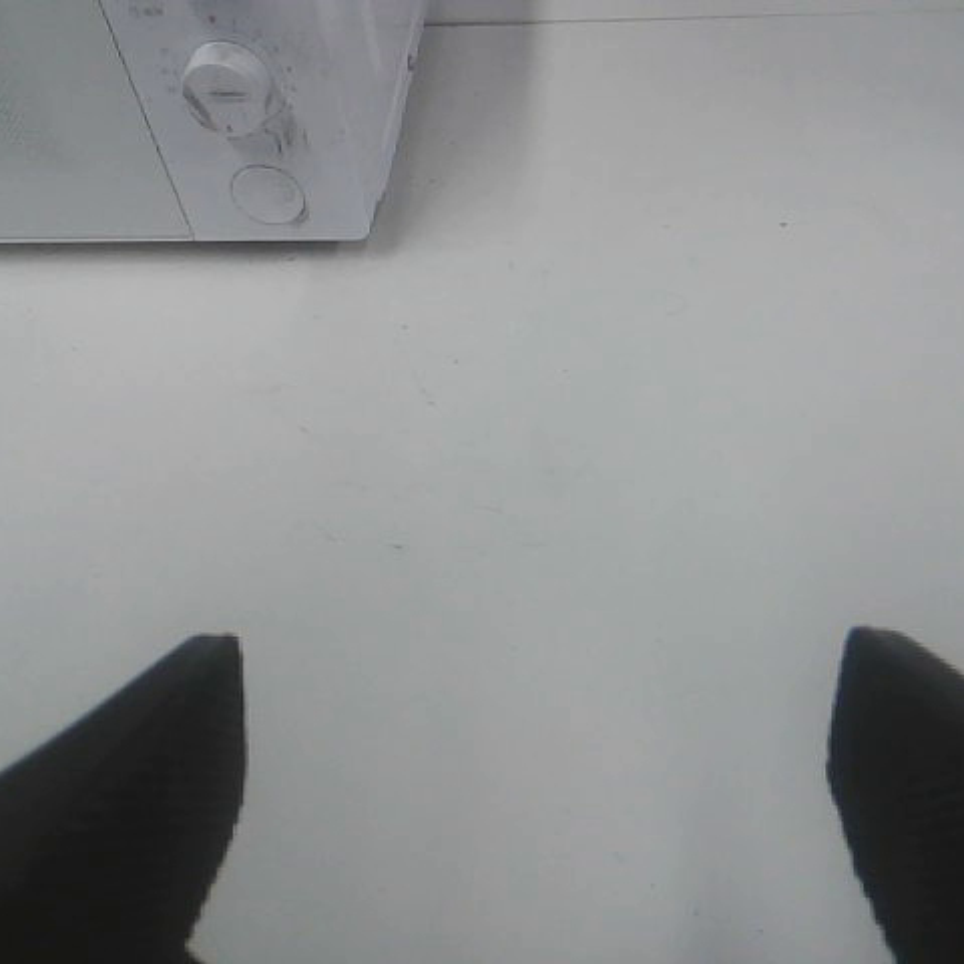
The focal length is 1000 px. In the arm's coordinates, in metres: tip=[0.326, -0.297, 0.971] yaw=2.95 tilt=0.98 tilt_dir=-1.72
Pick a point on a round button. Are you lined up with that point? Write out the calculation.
Round button: pixel (268, 195)
Spot straight below the gripper: below the image
Gap right in the image ~ -0.140 m
Gap up in the image ~ 0.347 m
Image right, in the arm's axes = (cos(yaw), sin(yaw)) = (cos(2.95), sin(2.95)) = (-0.982, 0.190)
Image up, in the arm's axes = (-sin(yaw), cos(yaw)) = (-0.190, -0.982)
Move = gap right * image right + gap up * image up = -0.140 * (-0.982, 0.190) + 0.347 * (-0.190, -0.982) = (0.072, -0.367) m
Goal = tip + move = (0.326, -0.297) + (0.072, -0.367) = (0.398, -0.664) m
Length of the move = sqrt(0.072**2 + (-0.367)**2) = 0.374 m
Lined up (within 0.02 m)? 0.374 >= 0.02, so no
